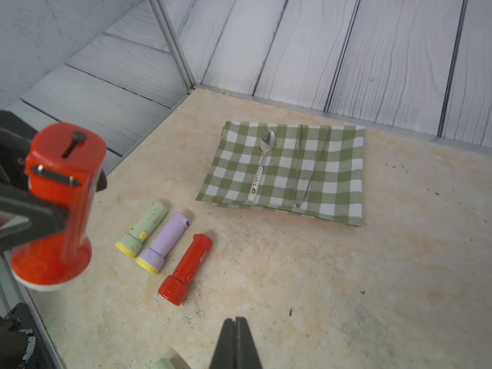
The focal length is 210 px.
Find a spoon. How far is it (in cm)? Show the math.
Pixel: (268, 140)
Opposite edges: (248, 195), (272, 130)
Span in pixels = √((272 − 248)² + (195 − 130)²) = 69 px
Real span ≈ 15.1 cm
Distance = focal length × real span / span in pixels = 210 × 15.1 / 69 = 46.0 cm
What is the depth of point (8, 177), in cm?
14.1
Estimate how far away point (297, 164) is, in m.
0.443
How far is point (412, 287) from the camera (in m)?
0.300
